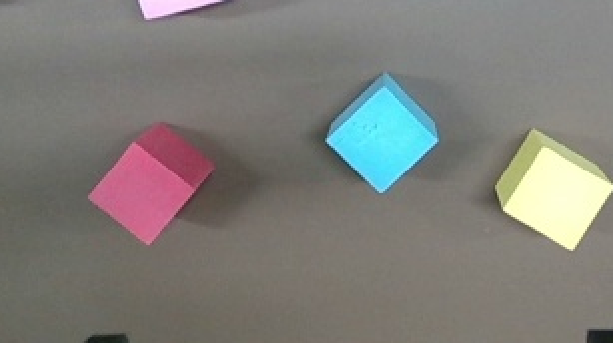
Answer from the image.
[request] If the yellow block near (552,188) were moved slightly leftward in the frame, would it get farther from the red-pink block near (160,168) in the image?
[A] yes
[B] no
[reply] B
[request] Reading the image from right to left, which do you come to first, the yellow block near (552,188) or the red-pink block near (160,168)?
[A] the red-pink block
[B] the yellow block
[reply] B
